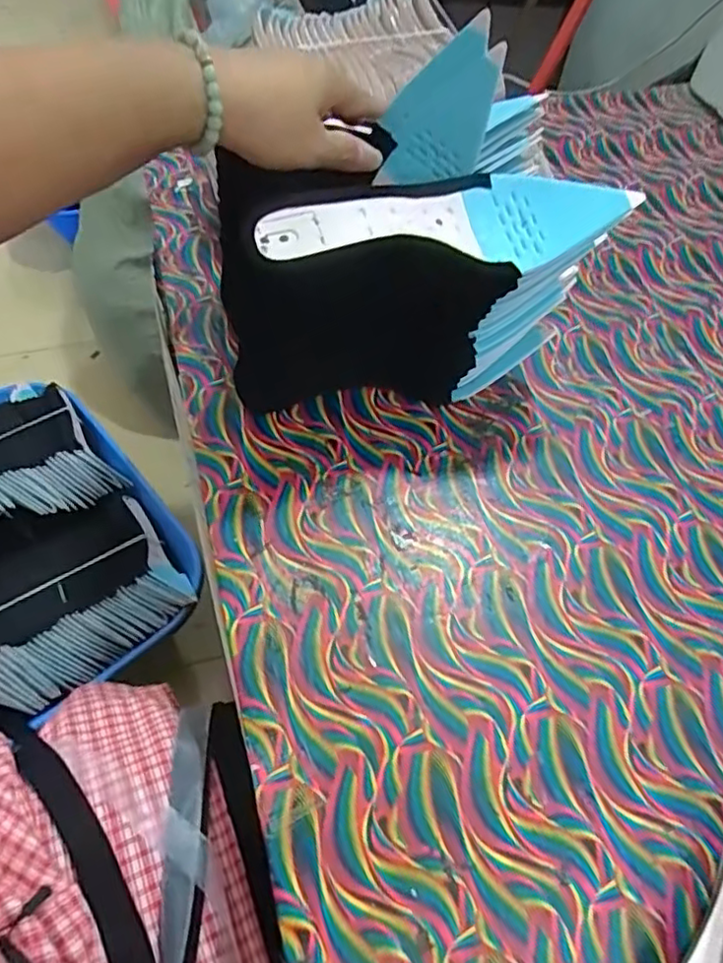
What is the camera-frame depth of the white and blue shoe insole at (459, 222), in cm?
40.0
